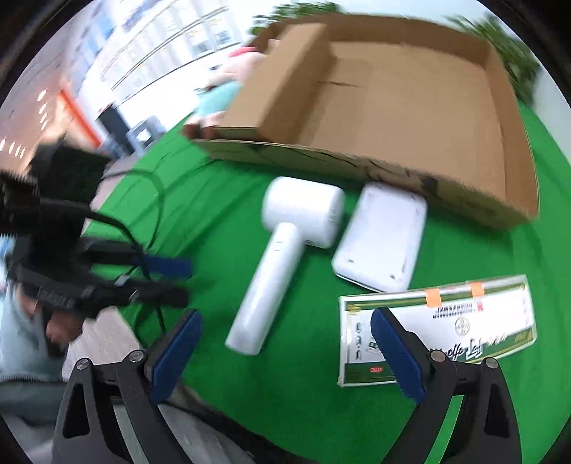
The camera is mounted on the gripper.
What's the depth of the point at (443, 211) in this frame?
Its depth is about 15.5 centimeters.

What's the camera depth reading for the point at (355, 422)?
The depth is 10.3 centimeters.

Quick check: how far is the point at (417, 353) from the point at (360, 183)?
Just about 15.8 centimeters.

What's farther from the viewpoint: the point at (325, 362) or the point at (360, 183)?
The point at (360, 183), it's more distant.

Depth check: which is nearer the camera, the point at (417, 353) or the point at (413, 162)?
Going with the point at (417, 353).

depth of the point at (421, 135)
About 16.7 centimeters.

